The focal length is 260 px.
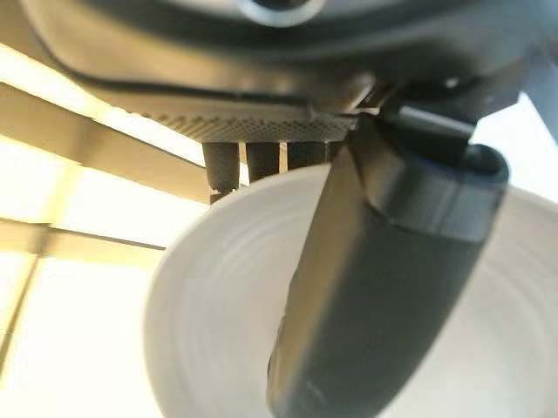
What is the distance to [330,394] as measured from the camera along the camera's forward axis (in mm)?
83

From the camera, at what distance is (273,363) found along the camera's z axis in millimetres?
98

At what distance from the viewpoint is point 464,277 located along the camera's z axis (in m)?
0.066

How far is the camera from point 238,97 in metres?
0.059

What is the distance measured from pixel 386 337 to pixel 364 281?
0.061ft

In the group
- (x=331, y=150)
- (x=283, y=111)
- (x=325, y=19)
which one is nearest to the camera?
(x=325, y=19)

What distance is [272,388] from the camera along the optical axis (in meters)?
0.095

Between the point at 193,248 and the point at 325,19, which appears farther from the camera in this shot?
the point at 193,248

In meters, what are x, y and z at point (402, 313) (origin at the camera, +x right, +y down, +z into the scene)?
(0.027, 0.022, 0.066)

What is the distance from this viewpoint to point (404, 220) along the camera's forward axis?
54mm

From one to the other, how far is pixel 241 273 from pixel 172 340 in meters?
0.046

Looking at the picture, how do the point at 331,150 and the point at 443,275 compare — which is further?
the point at 331,150

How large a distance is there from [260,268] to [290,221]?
33 millimetres

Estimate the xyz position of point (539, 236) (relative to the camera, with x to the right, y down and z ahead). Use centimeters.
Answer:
(9.8, 0.5, 10.7)

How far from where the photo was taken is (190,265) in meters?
0.123

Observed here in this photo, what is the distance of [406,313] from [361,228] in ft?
0.083

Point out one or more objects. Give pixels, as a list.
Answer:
- plate [218,322]

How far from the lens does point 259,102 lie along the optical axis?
2.39 inches
